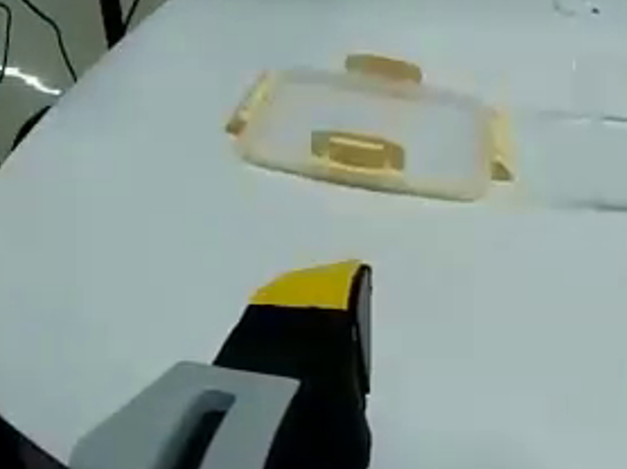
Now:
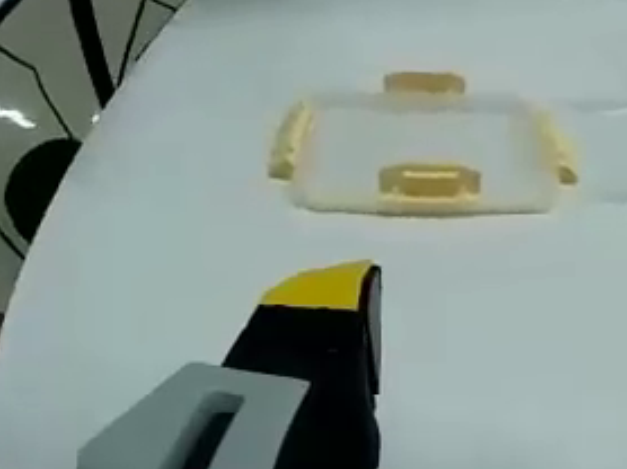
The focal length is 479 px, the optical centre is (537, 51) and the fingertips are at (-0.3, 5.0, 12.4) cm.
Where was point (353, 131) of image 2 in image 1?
[308, 103]
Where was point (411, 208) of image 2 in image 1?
[340, 175]
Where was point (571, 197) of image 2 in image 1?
[505, 192]
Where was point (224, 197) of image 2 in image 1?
[181, 142]
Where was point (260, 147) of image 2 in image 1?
[224, 107]
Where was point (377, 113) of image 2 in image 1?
[334, 91]
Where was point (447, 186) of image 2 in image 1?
[372, 157]
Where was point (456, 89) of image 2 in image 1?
[413, 78]
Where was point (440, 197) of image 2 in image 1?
[367, 168]
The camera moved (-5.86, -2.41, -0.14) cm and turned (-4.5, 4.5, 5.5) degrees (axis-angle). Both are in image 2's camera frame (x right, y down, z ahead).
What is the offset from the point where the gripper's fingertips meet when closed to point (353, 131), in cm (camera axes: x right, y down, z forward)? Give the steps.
Same point in image 1: (308, 103)
Lens distortion: too large to triangulate
Depth by eye ≈ 31.3 cm
Right of the camera ≈ -12.8 cm
Down from the camera ≈ 5.6 cm
From the fingertips = (right, down, depth) - fingertips = (-12.8, 5.6, 31.3) - (-0.3, 5.0, 12.4) = (-12.5, 0.6, 18.9) cm
Between the fingers? no
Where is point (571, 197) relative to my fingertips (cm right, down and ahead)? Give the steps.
Same point in image 1: (505, 192)
Lens distortion: small
Without the rotation = (505, 192) rotated by (4.5, -4.5, -5.5) degrees = (480, 157)
Parallax in x = 480 - 571 = -91 px
Pixels from centre = 480 - 537 = -57 px
Depth = (focal length × move right - pixels from centre × move ahead) / parallax = (479 × (-5.86) - (-57) × (-0.14)) / (-91) = (-2806.94 - 7.98) / (-91) = -2814.92 / (-91) = 30.9 cm
Right of the camera ≈ 2.3 cm
Down from the camera ≈ 9.8 cm
From the fingertips = (right, down, depth) - fingertips = (2.3, 9.8, 30.9) - (-0.3, 5.0, 12.4) = (2.6, 4.8, 18.5) cm
Between the fingers? no
